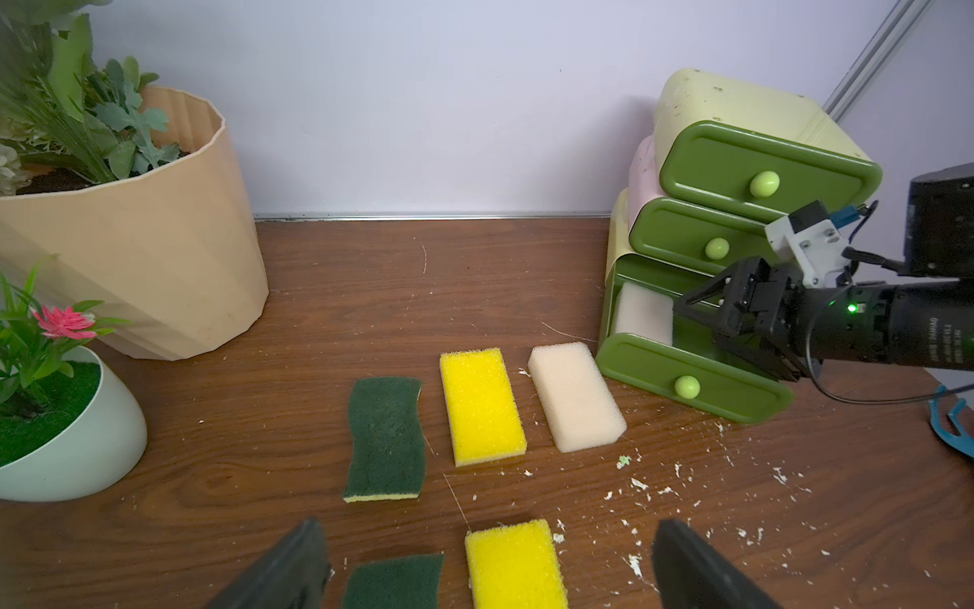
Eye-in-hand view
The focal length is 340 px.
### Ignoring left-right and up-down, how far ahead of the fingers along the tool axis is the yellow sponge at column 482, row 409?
21.2 centimetres

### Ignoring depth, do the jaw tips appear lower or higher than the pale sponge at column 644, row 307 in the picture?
Lower

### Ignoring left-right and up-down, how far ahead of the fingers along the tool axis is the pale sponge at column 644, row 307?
35.1 centimetres

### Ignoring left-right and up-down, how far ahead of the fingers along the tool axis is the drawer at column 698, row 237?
35.6 centimetres

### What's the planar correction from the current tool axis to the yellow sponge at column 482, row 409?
0.4 centimetres left, 13.6 centimetres down

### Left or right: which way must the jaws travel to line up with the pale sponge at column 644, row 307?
Right

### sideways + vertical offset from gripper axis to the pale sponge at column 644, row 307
20.9 centimetres right, 9.2 centimetres down

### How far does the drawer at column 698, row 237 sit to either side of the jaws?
25.9 centimetres right

